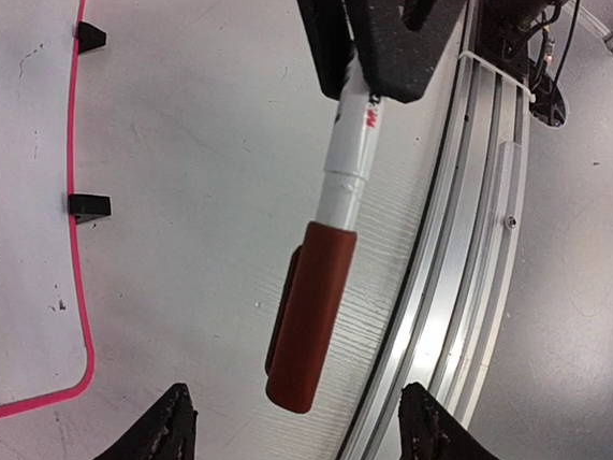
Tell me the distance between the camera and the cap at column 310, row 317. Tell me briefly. 0.073 m, roughly.
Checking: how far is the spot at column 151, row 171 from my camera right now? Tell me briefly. Looks like 0.245 m.
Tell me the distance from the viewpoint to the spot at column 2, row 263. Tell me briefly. The spot at column 2, row 263 sits about 0.143 m away.
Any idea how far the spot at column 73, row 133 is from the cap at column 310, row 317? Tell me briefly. ~0.262 m
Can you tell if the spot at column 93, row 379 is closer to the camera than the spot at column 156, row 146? Yep.
